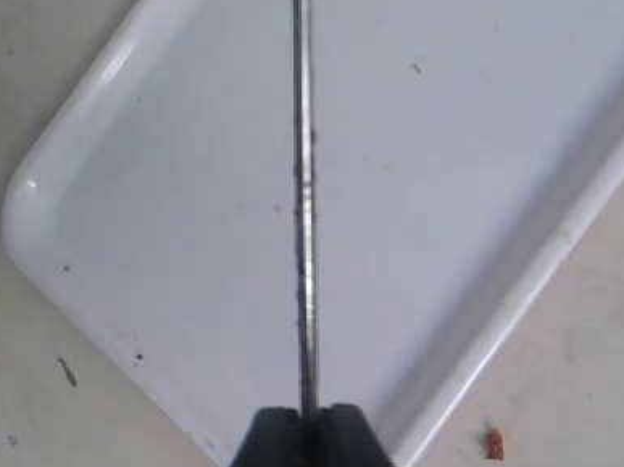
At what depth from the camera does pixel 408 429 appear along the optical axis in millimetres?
230

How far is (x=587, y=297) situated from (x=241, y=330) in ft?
0.360

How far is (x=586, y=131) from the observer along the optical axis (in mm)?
241

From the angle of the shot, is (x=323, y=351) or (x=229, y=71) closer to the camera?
(x=323, y=351)

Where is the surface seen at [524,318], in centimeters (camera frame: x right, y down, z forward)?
(6.2, 2.5, 23.2)

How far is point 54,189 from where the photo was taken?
1.028 feet

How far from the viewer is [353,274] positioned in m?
0.256

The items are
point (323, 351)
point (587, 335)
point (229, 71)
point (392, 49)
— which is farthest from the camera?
point (229, 71)

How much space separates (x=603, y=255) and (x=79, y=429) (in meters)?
0.184

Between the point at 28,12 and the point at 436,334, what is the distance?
23.9 centimetres

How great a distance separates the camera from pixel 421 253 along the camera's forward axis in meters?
0.249

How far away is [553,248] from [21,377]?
0.197 meters

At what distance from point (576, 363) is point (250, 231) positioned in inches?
4.50

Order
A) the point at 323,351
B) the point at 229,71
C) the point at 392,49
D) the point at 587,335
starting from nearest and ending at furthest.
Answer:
the point at 587,335, the point at 323,351, the point at 392,49, the point at 229,71

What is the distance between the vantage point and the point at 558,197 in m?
0.236

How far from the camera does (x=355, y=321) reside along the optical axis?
25.1cm

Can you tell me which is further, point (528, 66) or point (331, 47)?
point (331, 47)

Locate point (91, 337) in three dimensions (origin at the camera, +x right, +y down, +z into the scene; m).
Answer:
(-0.080, 0.038, 0.286)

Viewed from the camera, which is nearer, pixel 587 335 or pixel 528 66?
pixel 587 335

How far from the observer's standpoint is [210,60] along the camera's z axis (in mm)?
304

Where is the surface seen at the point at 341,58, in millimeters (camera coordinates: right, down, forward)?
(10, -62, 282)

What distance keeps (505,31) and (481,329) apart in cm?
9.9

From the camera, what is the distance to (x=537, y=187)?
241mm
